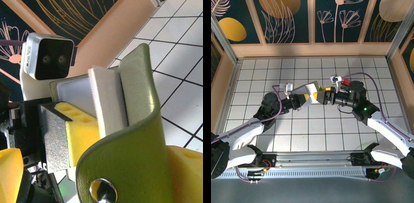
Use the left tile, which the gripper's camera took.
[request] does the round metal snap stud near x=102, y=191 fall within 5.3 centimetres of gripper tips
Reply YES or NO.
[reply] YES
